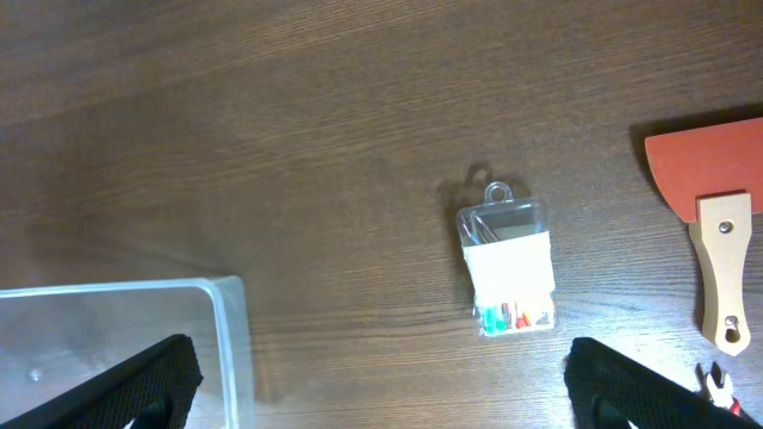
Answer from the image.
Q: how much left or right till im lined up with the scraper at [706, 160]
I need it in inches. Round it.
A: Close to 10 inches right.
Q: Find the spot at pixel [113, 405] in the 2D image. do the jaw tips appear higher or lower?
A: The jaw tips are higher in the 2D image.
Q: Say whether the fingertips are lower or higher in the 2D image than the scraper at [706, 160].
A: The fingertips are lower in the 2D image.
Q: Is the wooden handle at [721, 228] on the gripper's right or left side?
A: Easy: right.
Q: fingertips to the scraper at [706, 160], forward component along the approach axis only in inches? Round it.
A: Approximately 8 inches.
